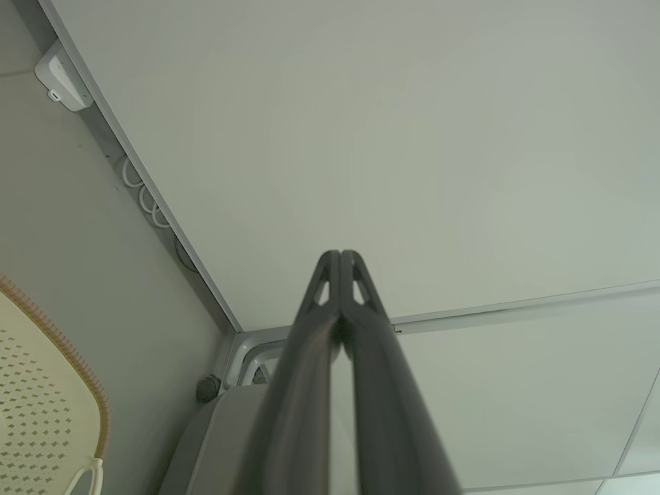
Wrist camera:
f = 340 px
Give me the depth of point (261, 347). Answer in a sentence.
That's 39.3 inches.
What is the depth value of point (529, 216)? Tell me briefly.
Close to 26.5 inches.
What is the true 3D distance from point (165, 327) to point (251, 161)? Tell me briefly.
approx 16.6 inches
